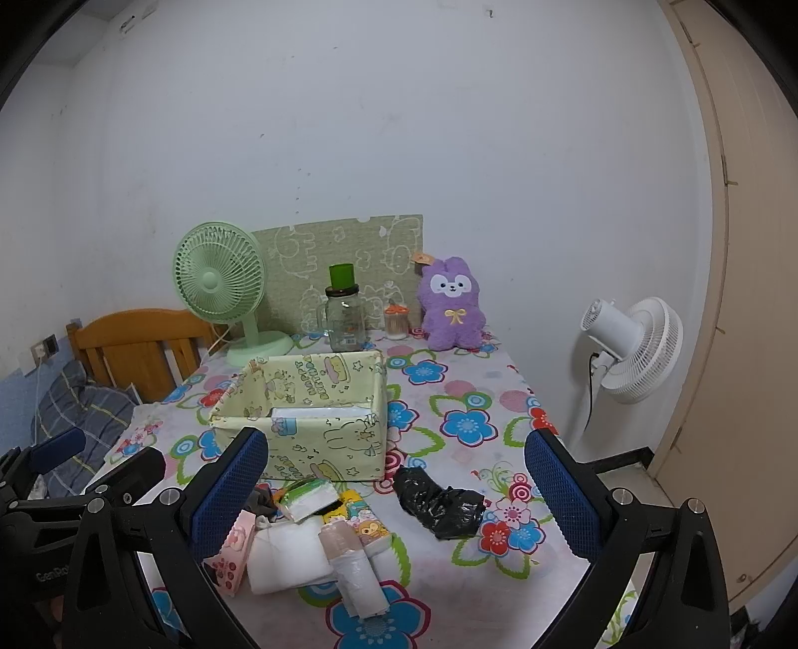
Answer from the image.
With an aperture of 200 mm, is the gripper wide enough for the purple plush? yes
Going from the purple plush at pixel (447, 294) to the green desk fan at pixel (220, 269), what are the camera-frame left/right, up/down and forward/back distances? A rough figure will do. 444 mm left; 36 mm up; 142 mm back
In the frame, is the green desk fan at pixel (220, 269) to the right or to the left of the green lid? left
